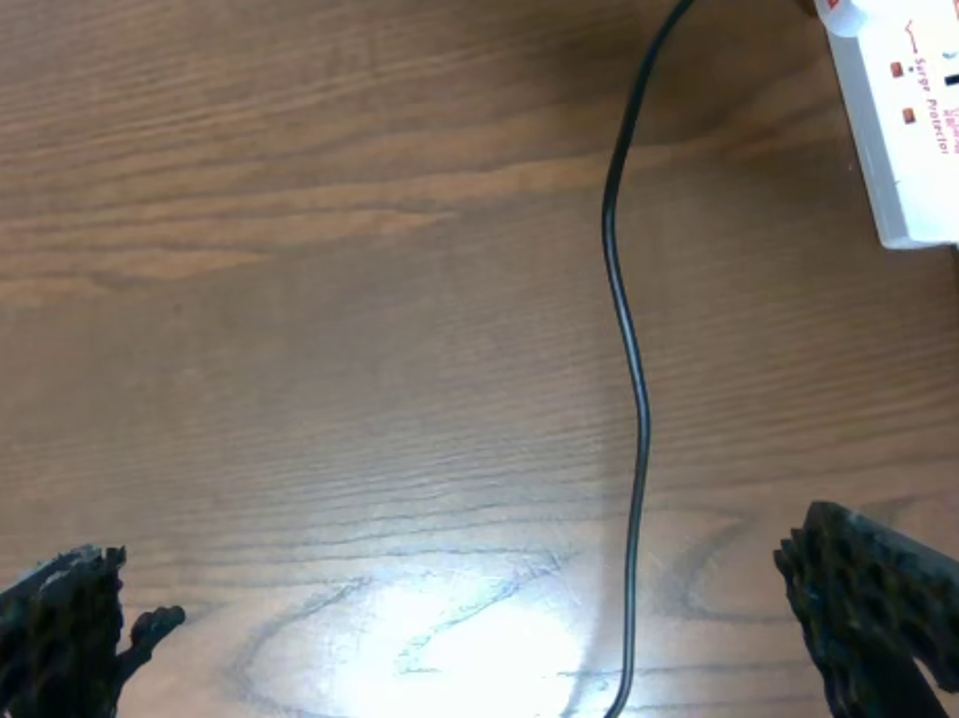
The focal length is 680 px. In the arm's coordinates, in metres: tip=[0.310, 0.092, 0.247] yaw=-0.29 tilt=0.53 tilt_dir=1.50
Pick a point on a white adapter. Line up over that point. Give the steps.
White adapter: pixel (945, 146)
Spot straight below the gripper: (492, 451)
Offset right in the image ≈ 0.205 m
Offset up in the image ≈ 0.141 m
Image right, in the arm's axes = (cos(yaw), sin(yaw)) = (cos(-0.29), sin(-0.29)) = (0.958, -0.286)
Image up, in the arm's axes = (-sin(yaw), cos(yaw)) = (0.286, 0.958)
Move = offset right × image right + offset up × image up = 0.205 × (0.958, -0.286) + 0.141 × (0.286, 0.958) = (0.237, 0.076) m
Goal = tip + move = (0.310, 0.092) + (0.237, 0.076) = (0.547, 0.168) m
Length of the move = √(0.237² + 0.076²) = 0.249 m
Lined up already (within 0.02 m)? 0.249 ≥ 0.02, so no
